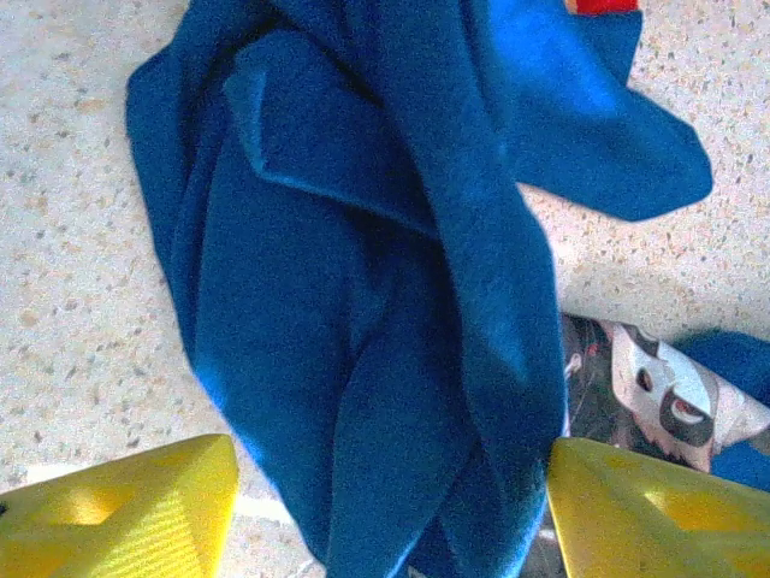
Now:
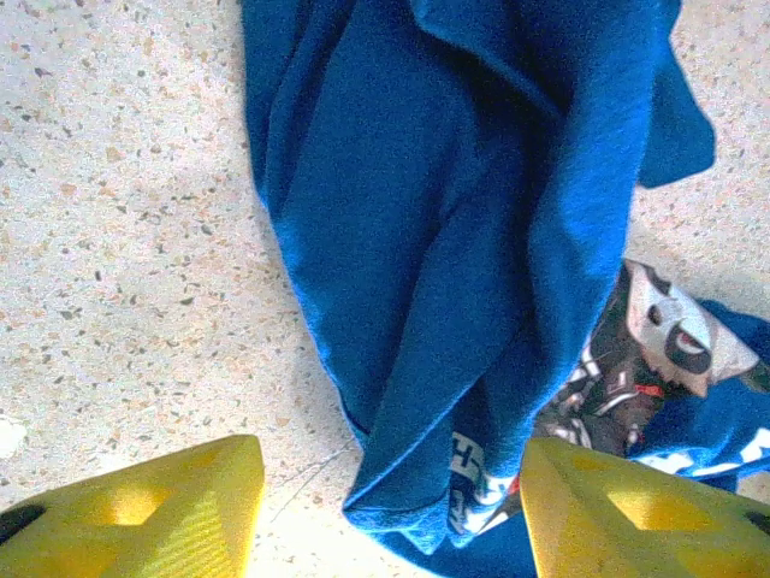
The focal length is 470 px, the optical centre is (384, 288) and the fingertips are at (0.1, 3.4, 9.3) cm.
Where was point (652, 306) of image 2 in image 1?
[641, 369]
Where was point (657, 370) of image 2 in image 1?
[655, 441]
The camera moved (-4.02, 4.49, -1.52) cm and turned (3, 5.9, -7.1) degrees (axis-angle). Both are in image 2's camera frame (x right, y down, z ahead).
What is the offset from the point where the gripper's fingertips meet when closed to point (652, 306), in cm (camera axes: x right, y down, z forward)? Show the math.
Same point in image 1: (641, 369)
Lens distortion: small
Corrected for the turn = (641, 369) rotated by (-3, -5.9, 7.1) degrees = (571, 417)
Shift in y = 417 − 306 = 111 px
Pixels from centre = 417 − 288 = 129 px
Depth = (focal length × move down − pixels from centre × move ahead) / shift = (470 × 4.49 − 129 × (-1.52)) / 111 = (2110.3 − (-196.08)) / 111 = 2306.38 / 111 = 20.8 cm
Right of the camera = (x − centre x) × depth / focal length = (652 − 384) × 20.8 / 470 = 11.9 cm
Down from the camera = (y − centre y) × depth / focal length = (306 − 288) × 20.8 / 470 = 0.8 cm
Offset = (right, down, depth) − fingertips = (11.9, 0.8, 20.8) − (0.1, 3.4, 9.3) = (11.8, -2.6, 11.5) cm
Is that point where the fingertips would close? no
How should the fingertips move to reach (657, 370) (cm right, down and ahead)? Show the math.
Same point in image 1: (655, 441)
Lens distortion: small
Corrected for the turn = (655, 441) rotated by (-3, -5.9, 7.1) degrees = (577, 489)
Shift in y = 489 − 370 = 119 px
Pixels from centre = 489 − 288 = 201 px
Depth = (focal length × move down − pixels from centre × move ahead) / shift = (470 × 4.49 − 201 × (-1.52)) / 119 = (2110.3 − (-305.52)) / 119 = 2415.82 / 119 = 20.3 cm
Right of the camera = (x − centre x) × depth / focal length = (657 − 384) × 20.3 / 470 = 11.8 cm
Down from the camera = (y − centre y) × depth / focal length = (370 − 288) × 20.3 / 470 = 3.5 cm
Offset = (right, down, depth) − fingertips = (11.8, 3.5, 20.3) − (0.1, 3.4, 9.3) = (11.7, 0.1, 11.0) cm
Is that point where the fingertips would close? no
